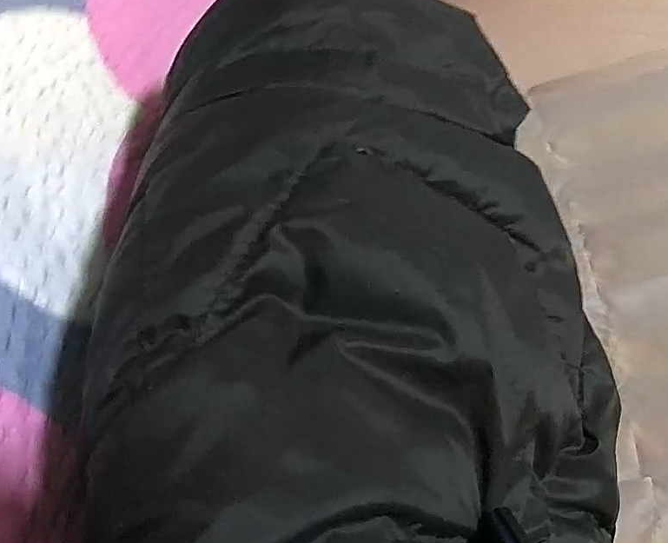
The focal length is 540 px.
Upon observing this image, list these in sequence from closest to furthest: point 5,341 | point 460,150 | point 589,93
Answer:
point 5,341 < point 460,150 < point 589,93

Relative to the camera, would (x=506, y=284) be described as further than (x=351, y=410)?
Yes

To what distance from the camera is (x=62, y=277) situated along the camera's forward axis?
0.422 ft

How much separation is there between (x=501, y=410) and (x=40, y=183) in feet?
0.43

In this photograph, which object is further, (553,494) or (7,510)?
(553,494)

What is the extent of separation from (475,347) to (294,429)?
0.04 metres

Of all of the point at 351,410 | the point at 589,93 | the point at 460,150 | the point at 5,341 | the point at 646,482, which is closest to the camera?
the point at 351,410

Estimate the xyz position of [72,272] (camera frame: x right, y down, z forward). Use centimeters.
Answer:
(-6.9, -0.2, 13.2)

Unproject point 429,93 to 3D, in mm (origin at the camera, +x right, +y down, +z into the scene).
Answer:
(26, -49, 139)

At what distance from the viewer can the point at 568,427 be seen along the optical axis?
122 millimetres

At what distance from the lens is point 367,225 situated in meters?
0.11

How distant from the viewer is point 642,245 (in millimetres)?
746

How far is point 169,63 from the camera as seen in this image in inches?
7.95

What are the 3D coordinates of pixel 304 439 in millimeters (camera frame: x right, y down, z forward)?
(-5, 26, 80)

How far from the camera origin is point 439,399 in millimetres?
97

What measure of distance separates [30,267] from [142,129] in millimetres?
73

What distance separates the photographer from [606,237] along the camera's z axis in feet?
2.58

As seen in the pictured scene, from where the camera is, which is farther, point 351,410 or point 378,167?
point 378,167

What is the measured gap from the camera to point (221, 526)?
68mm

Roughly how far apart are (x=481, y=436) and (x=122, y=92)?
160 millimetres

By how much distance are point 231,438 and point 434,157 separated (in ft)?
0.27

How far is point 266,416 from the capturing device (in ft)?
0.26
